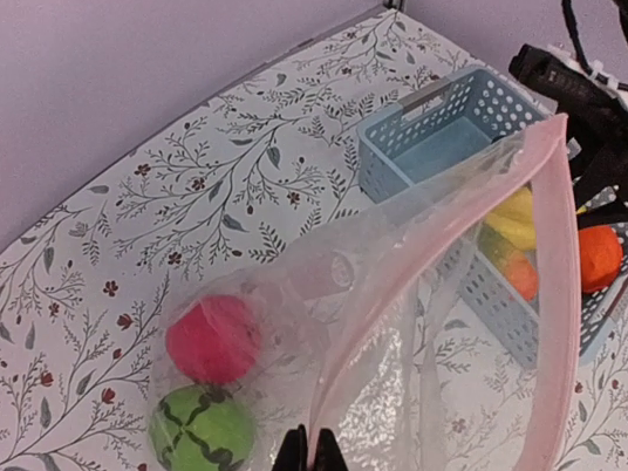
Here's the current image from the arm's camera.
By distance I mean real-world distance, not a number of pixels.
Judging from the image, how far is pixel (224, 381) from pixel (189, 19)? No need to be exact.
~39 centimeters
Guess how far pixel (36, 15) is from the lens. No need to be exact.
About 26 centimeters.
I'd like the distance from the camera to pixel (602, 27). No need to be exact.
Depth: 40 centimeters.
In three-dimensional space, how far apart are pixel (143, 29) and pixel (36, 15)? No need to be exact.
It comes to 12 centimeters.
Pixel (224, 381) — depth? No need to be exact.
Roughly 32 centimeters from the viewpoint.
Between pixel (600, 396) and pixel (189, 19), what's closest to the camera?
Pixel (600, 396), I think.
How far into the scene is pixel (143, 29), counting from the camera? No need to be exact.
Roughly 36 centimeters from the viewpoint.
